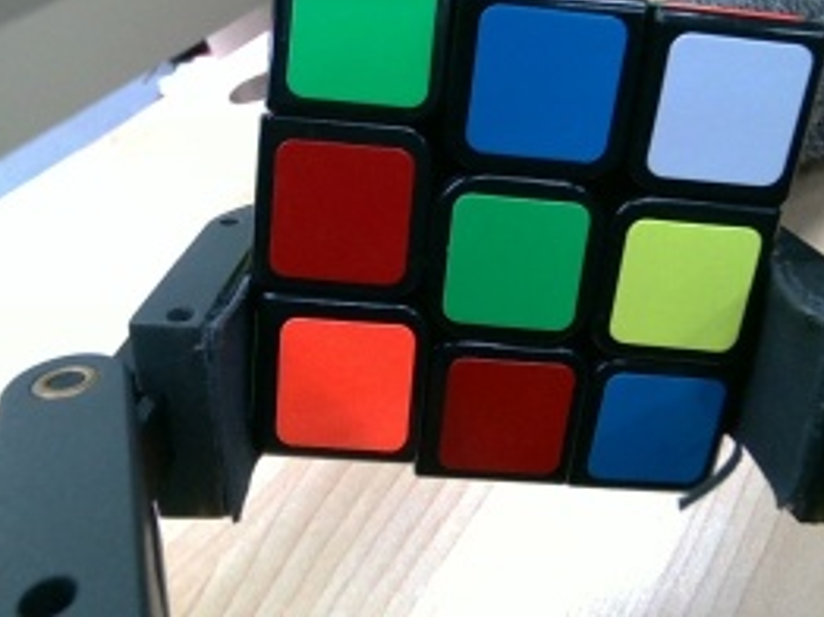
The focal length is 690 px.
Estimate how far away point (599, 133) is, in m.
0.08
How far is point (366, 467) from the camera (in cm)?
20.6
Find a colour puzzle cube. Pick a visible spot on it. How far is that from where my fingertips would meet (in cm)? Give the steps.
Where the fingertips would meet: at (475, 251), depth ≈ 11.2 cm
Colour puzzle cube: at (529, 152), depth ≈ 7.7 cm
Ahead = object depth - fingertip depth = 7.7 - 11.2 = -3.5 cm
Right of the fingertips ≈ 0.3 cm
Down from the fingertips ≈ -1.2 cm
Total distance = √(ahead² + right² + down²) = √((-3.5)² + 0.3² + (-1.2)²) = 3.7 cm
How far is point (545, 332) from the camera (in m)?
0.08
